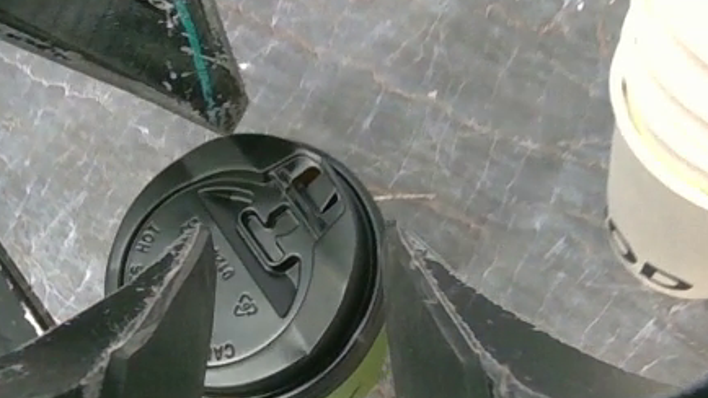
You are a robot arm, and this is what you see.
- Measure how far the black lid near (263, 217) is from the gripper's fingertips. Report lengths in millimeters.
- 64 mm
